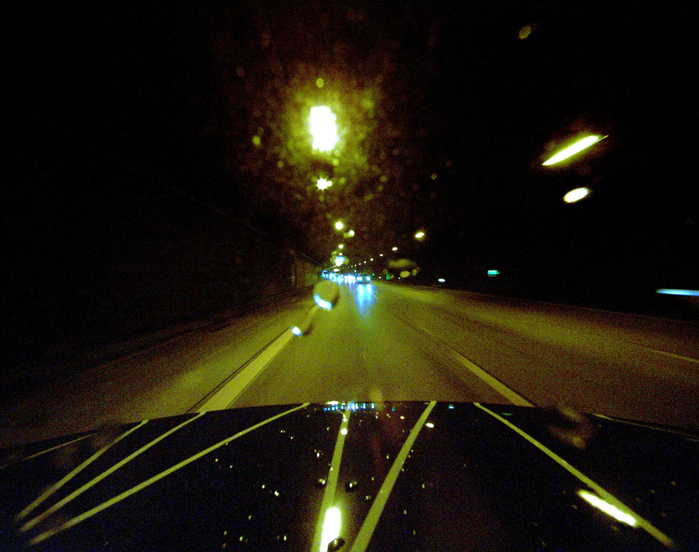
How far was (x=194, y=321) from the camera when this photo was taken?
8471mm

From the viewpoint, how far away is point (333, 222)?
16620 mm

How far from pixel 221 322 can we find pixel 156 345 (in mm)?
2920

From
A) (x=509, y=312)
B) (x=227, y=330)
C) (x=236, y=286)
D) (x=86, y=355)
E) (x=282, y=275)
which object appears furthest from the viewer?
(x=282, y=275)

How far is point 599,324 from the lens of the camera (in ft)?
24.1

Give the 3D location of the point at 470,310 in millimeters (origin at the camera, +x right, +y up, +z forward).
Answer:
(5187, -1358, 10634)

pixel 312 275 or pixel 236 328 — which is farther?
pixel 312 275

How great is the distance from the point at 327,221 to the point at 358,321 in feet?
36.5

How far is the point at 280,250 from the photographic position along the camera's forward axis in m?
19.0

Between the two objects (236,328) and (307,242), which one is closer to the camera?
(236,328)

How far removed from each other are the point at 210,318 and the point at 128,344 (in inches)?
135

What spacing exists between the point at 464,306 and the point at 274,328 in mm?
9026

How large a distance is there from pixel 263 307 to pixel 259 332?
18.7 feet

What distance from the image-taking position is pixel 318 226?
20967 mm

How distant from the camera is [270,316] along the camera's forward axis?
1074 cm

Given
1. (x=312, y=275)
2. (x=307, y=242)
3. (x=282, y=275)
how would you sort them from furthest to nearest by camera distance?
(x=312, y=275) → (x=307, y=242) → (x=282, y=275)

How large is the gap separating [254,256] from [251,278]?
1330mm

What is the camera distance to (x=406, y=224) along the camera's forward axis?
19.7m

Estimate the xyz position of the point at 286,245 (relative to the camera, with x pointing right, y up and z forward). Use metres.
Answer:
(-5.13, 2.64, 19.68)

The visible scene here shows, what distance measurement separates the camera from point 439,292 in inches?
809

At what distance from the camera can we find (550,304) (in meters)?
11.7

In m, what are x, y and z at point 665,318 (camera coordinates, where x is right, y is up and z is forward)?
(9.60, -1.21, 7.48)

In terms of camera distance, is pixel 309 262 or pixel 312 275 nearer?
pixel 309 262
